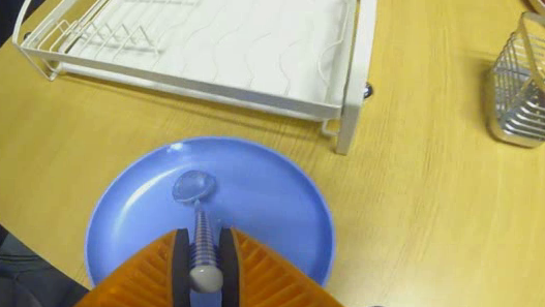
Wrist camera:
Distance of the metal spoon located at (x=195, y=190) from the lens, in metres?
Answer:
0.273 m
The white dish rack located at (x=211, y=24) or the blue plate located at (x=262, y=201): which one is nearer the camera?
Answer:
The blue plate
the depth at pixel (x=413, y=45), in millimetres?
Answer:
350 mm
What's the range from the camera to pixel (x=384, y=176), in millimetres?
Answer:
286 mm
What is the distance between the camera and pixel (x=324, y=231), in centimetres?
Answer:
24.9 cm
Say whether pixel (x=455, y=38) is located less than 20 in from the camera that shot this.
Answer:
Yep
